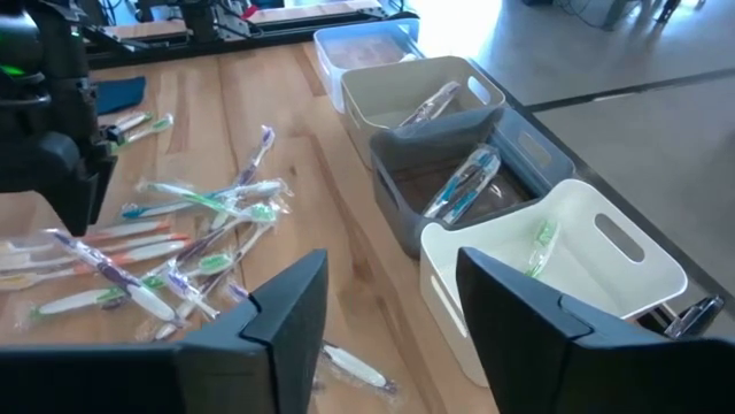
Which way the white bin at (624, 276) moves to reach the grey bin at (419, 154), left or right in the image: left.
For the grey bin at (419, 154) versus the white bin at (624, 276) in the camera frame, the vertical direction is up.
